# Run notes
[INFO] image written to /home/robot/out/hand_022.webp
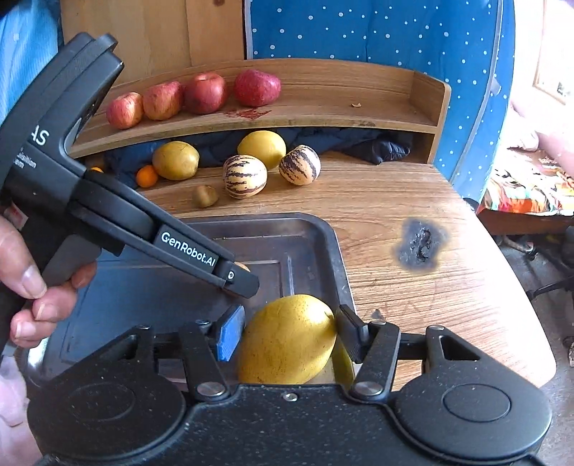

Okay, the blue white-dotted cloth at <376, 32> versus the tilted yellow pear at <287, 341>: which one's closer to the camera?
the tilted yellow pear
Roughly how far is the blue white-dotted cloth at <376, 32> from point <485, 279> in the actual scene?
40.0cm
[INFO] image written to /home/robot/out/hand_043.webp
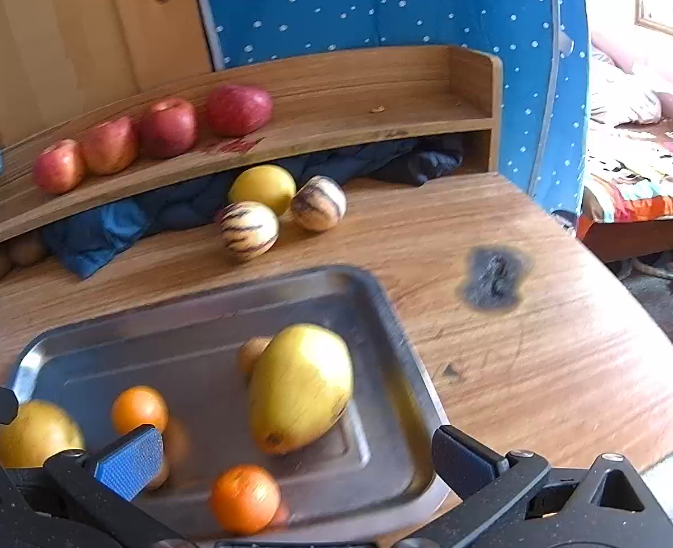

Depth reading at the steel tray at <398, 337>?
25.8cm
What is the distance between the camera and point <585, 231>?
102.9cm
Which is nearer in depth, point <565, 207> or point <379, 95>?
point <379, 95>
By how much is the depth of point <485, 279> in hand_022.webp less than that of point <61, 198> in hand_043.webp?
16.2cm
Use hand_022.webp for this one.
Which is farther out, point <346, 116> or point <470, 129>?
point <470, 129>
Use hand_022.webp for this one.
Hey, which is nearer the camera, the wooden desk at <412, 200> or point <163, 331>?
point <163, 331>
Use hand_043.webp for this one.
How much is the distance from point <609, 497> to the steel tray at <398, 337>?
18.8cm
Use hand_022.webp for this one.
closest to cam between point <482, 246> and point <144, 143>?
point <482, 246>
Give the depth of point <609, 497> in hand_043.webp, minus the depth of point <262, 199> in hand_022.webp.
-23.7cm
